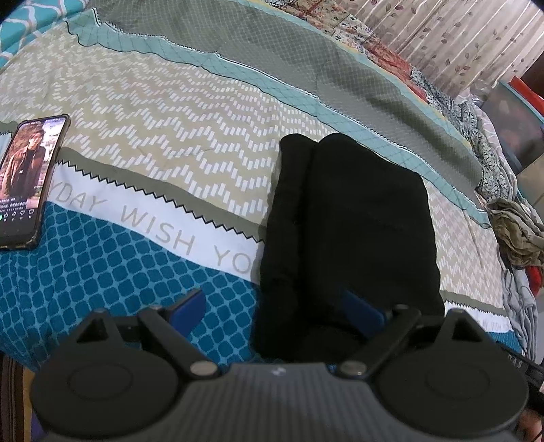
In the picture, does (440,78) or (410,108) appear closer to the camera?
(410,108)

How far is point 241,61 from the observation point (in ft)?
1.370

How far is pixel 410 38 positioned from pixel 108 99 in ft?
4.681

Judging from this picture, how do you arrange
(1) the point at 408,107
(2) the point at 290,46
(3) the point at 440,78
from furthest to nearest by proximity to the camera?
(3) the point at 440,78 > (1) the point at 408,107 > (2) the point at 290,46

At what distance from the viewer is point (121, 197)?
0.578 ft

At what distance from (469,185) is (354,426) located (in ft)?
3.049

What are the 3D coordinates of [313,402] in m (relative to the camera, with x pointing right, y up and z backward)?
(0.008, -0.039, -0.048)

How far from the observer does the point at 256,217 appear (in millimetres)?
237

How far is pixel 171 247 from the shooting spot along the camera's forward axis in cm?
17.9

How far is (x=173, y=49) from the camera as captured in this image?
0.353 m

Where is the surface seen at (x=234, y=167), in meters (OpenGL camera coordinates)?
(-0.046, 0.068, -0.258)

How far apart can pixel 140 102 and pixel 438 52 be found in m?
1.512

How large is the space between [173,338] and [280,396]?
0.041 m

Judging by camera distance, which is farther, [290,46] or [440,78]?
[440,78]

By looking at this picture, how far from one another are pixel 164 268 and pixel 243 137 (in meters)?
0.193

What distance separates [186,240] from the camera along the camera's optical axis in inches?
7.50

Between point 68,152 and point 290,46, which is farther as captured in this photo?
point 290,46

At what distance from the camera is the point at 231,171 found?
0.253m

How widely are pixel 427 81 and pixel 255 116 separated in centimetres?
113.8

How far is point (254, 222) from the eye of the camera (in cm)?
23.4

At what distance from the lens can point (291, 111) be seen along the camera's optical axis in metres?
0.385

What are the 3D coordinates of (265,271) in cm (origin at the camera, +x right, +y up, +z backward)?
(-1.0, -3.0, -19.8)

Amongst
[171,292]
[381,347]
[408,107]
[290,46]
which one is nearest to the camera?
[381,347]
